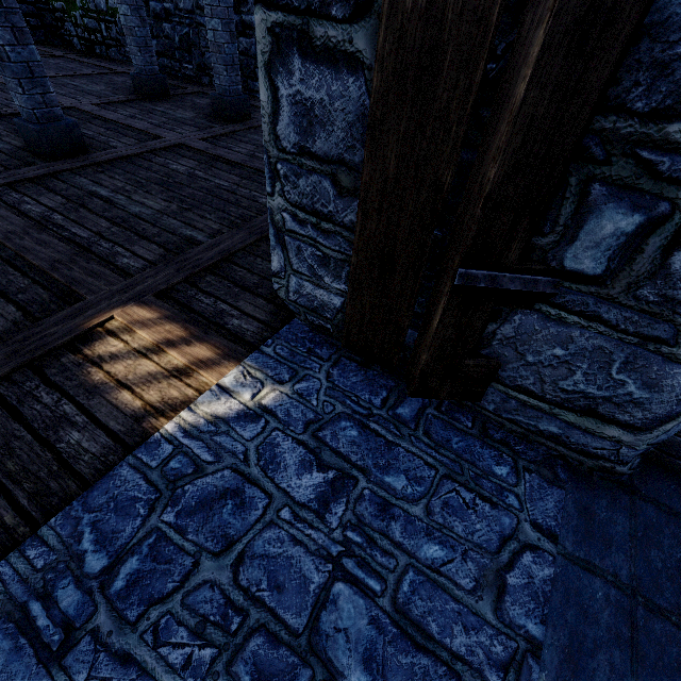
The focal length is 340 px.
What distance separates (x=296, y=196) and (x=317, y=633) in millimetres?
2016

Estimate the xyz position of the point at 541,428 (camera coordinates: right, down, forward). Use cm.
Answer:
(110, 48, 187)

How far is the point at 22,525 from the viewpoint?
1.53 m

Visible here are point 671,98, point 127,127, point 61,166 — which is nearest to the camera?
point 671,98

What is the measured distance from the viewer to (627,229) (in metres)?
1.19

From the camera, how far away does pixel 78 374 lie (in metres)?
2.13

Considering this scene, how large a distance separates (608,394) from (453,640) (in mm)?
1229

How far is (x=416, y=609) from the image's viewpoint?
1394 millimetres

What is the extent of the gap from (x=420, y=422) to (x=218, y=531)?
1200mm

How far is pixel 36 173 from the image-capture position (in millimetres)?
4117

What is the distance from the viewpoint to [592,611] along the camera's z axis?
4.69ft

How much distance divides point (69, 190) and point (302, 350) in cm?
373

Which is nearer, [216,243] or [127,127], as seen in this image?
[216,243]

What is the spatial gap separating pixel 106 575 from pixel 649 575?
2.36 m

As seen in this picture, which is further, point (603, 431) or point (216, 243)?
point (216, 243)

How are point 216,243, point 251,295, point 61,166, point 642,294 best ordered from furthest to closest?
point 61,166 > point 216,243 > point 251,295 > point 642,294

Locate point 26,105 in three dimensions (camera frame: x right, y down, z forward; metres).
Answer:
(-3.91, -2.92, 4.23)

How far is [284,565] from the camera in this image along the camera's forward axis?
1.46 m

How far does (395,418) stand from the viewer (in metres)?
2.04

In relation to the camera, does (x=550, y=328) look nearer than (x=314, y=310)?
Yes

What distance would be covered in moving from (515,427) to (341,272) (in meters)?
1.35

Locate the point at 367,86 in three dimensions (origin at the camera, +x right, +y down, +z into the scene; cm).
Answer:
(11, -103, 138)

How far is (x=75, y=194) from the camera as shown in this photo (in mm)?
3889
